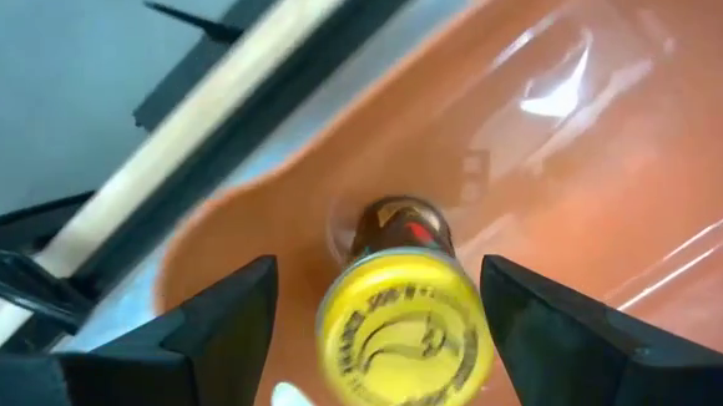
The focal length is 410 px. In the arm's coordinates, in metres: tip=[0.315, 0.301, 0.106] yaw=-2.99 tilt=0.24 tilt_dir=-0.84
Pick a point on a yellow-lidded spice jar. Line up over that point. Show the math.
Yellow-lidded spice jar: at (405, 333)
Where the gripper would land: (383, 275)
Error right in the image ≈ 0.005 m
Error up in the image ≈ -0.012 m
Image right, in the arm's axes = (cos(yaw), sin(yaw)) = (cos(-2.99), sin(-2.99)) = (-0.989, -0.151)
Image up, in the arm's axes = (-sin(yaw), cos(yaw)) = (0.151, -0.989)
Move = error right * image right + error up * image up = 0.005 * (-0.989, -0.151) + (-0.012) * (0.151, -0.989) = (-0.007, 0.011) m
Target = tip + move = (0.315, 0.301) + (-0.007, 0.011) = (0.308, 0.312) m
Length of the move = sqrt((-0.007)^2 + 0.011^2) = 0.013 m
Lined up already (within 0.02 m)? 0.013 < 0.02, so yes
